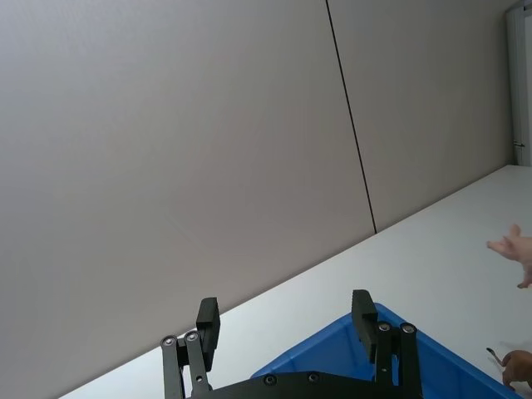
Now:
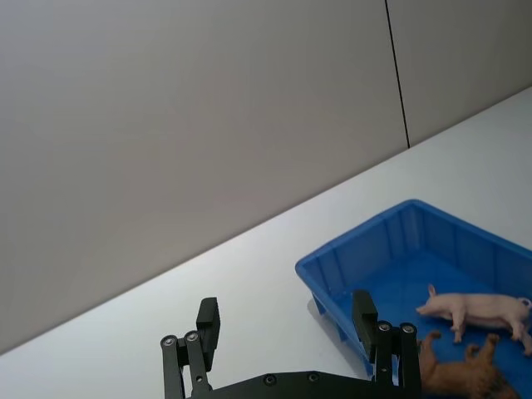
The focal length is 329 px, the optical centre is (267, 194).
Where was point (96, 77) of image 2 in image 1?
[54, 164]
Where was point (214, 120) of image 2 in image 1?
[176, 207]
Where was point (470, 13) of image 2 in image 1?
[424, 112]
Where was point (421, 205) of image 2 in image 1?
[382, 312]
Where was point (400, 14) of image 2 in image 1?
[361, 111]
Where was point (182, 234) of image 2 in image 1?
[135, 327]
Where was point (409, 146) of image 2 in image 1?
[375, 231]
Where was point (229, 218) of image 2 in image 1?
[188, 308]
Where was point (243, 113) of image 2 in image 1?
[207, 200]
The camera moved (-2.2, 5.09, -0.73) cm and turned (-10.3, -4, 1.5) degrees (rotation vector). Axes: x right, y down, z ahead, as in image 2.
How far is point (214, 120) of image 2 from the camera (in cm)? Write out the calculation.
Same point in image 1: (176, 207)
Lens distortion: small
Without the rotation = (176, 207) rotated by (10.3, 4, -1.5) degrees = (199, 150)
Shift in y = 150 - 120 = 30 px
Pixels from centre = 150 - 194 = -44 px
Depth = (focal length · move down - pixels from centre · move ahead) / shift = (329 · 5.09 - (-44) · (-0.73)) / 30 = (1674.61 - 32.12) / 30 = 1642.49 / 30 = 54.7 cm
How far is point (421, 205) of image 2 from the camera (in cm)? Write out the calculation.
Same point in image 1: (382, 312)
Lens distortion: small
Without the rotation = (382, 312) rotated by (10.3, 4, -1.5) degrees = (405, 248)
Shift in y = 248 - 205 = 43 px
Pixels from centre = 248 - 194 = 54 px
Depth = (focal length · move down - pixels from centre · move ahead) / shift = (329 · 5.09 - 54 · (-0.73)) / 43 = (1674.61 - (-39.42)) / 43 = 1714.03 / 43 = 39.9 cm
